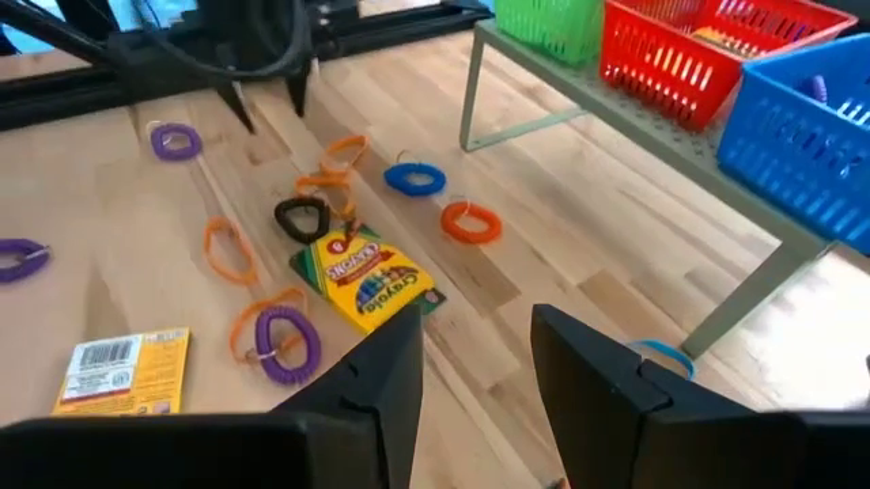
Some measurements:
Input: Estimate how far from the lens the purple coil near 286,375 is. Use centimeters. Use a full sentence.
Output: The purple coil near 286,375 appears at a camera distance of 29.4 cm.
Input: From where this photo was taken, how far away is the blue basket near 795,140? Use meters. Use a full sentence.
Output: The camera sees the blue basket near 795,140 at a depth of 0.222 m.
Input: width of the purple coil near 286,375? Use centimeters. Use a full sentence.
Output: To fit around the purple coil near 286,375, the fingers should spread 4.3 cm.
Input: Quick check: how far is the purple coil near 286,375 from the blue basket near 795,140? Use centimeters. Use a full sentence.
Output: The Euclidean distance from the purple coil near 286,375 to the blue basket near 795,140 measures 32.7 cm.
